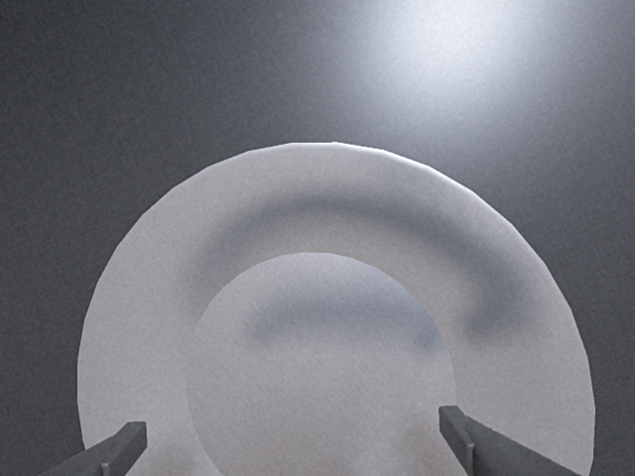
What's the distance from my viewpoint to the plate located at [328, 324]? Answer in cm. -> 18.9 centimeters
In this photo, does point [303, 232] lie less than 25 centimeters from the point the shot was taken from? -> yes
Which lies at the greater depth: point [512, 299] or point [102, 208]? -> point [102, 208]
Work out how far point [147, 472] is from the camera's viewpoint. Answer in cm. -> 19.7 centimeters
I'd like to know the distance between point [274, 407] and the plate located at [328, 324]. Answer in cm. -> 5.3 centimeters
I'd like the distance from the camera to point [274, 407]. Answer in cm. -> 19.5 centimeters
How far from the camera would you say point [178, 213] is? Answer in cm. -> 18.6 centimeters
